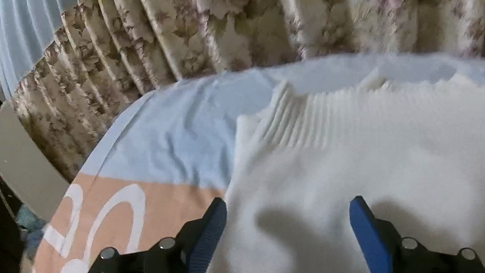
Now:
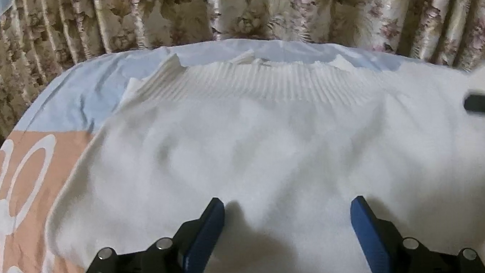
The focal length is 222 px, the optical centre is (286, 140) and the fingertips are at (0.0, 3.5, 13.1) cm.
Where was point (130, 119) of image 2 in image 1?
[269, 181]
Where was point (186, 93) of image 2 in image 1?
[323, 133]
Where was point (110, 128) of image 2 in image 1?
[243, 193]
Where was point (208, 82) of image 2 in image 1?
[342, 117]
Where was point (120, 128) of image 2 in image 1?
[258, 196]
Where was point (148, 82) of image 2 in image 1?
[270, 123]
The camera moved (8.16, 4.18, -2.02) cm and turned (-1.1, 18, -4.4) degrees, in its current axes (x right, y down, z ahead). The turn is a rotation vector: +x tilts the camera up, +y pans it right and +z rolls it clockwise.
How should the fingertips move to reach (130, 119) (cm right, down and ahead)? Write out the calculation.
Same point in image 1: (269, 181)
Lens distortion: too large to triangulate
Estimated depth ≈ 16.9 cm
Right of the camera ≈ -14.4 cm
Down from the camera ≈ -1.9 cm
Offset = (right, down, depth) - fingertips = (-14.4, -1.9, 16.9) - (0.0, 3.5, 13.1) = (-14.4, -5.4, 3.8) cm
Would closing now pinch that exact spot? no
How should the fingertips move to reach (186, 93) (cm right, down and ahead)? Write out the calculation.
Same point in image 1: (323, 133)
Lens distortion: too large to triangulate
Estimated depth ≈ 21.7 cm
Right of the camera ≈ -10.7 cm
Down from the camera ≈ -5.0 cm
Offset = (right, down, depth) - fingertips = (-10.7, -5.0, 21.7) - (0.0, 3.5, 13.1) = (-10.7, -8.5, 8.6) cm
Would closing now pinch that exact spot? no
